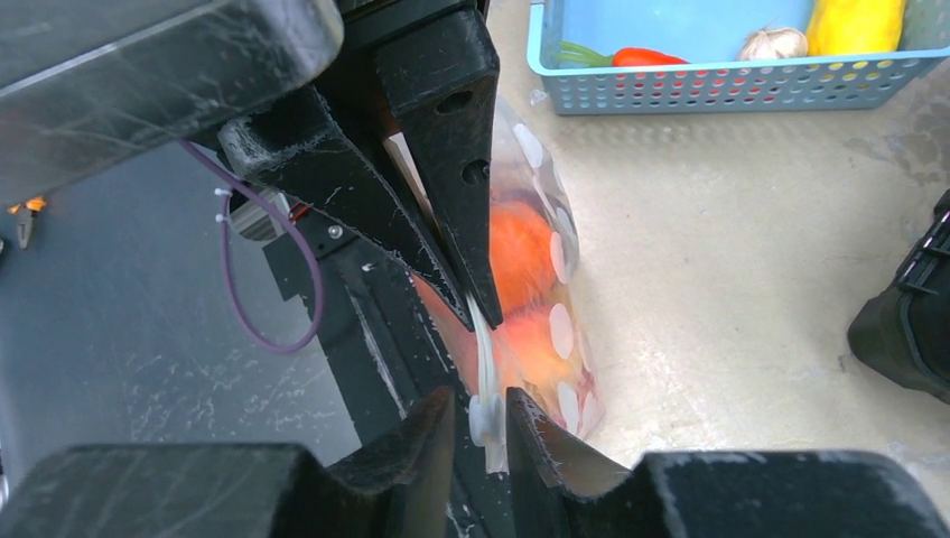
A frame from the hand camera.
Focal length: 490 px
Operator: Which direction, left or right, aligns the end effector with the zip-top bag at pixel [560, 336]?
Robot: right
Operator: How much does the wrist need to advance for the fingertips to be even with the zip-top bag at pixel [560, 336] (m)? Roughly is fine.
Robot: 0.08m
